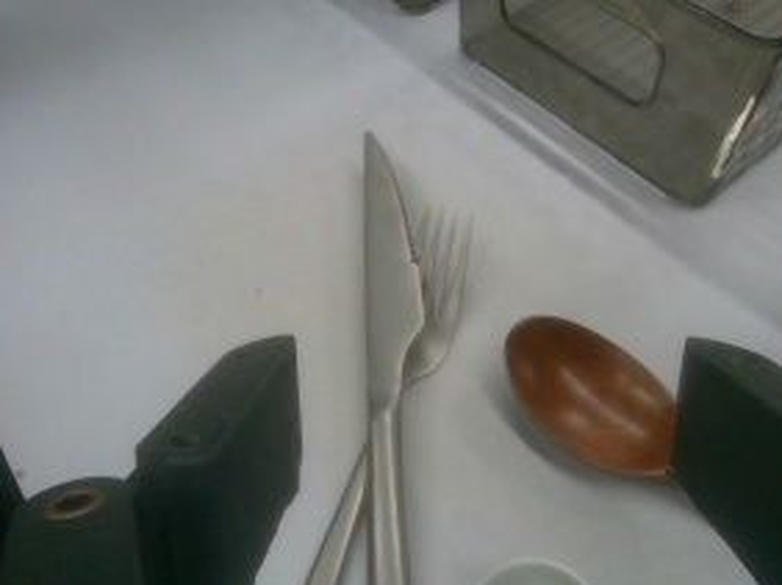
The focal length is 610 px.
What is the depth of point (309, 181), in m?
0.266
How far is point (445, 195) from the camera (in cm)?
26.0
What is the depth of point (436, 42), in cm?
31.3
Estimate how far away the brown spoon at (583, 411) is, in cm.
20.3
